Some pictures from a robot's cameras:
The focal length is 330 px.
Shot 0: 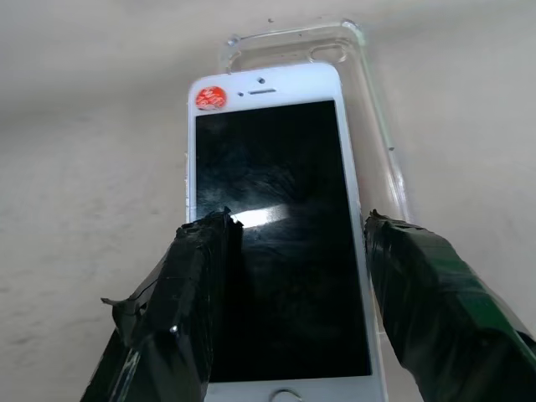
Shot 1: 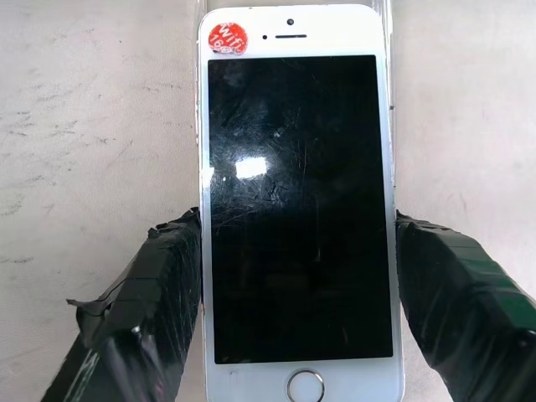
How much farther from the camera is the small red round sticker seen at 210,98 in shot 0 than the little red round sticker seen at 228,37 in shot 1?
2.5 cm
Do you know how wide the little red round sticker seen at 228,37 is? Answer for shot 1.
1.1 cm
